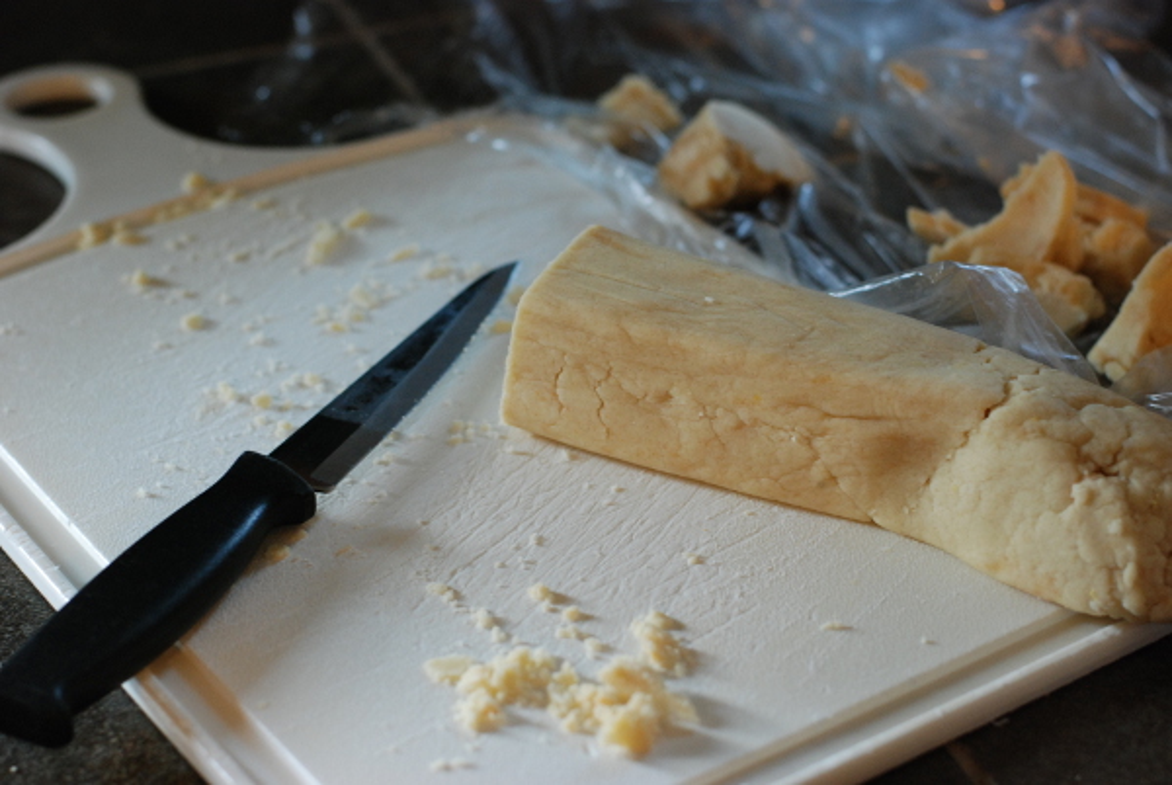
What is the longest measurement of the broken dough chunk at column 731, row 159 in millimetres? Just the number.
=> 50
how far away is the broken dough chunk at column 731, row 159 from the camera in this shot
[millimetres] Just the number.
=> 606
